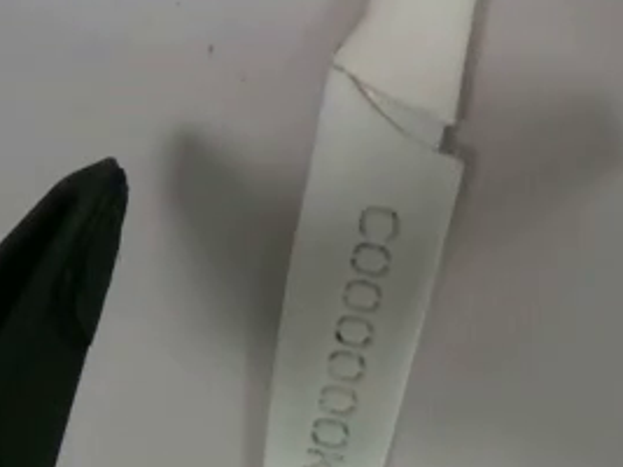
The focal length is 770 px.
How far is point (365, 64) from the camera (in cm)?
12.9
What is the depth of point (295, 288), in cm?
14.0
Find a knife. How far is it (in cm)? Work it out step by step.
Location: (383, 166)
Edges: (309, 174), (453, 203)
Apparent size = √((453 - 309)² + (203 - 174)²) = 147 px
Real size ≈ 2.6 cm
Distance = focal length × real size / apparent size = 770 × 2.6 / 147 = 13.6 cm
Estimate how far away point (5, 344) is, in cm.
8.2
